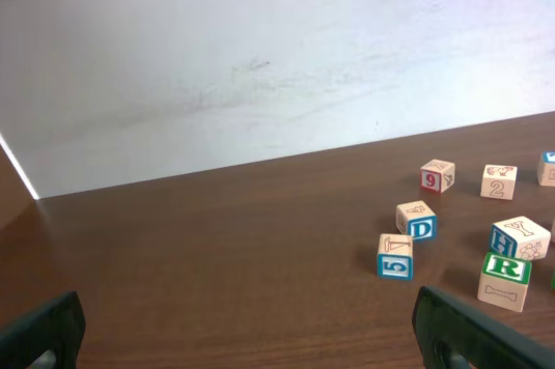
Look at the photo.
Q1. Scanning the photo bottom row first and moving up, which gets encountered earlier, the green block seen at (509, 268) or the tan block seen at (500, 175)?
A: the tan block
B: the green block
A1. B: the green block

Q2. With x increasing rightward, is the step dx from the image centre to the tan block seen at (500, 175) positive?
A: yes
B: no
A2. A: yes

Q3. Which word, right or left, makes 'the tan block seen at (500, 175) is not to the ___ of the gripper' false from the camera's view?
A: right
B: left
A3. A: right

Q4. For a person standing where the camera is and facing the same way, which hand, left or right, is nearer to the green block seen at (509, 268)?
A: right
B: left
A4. A: right

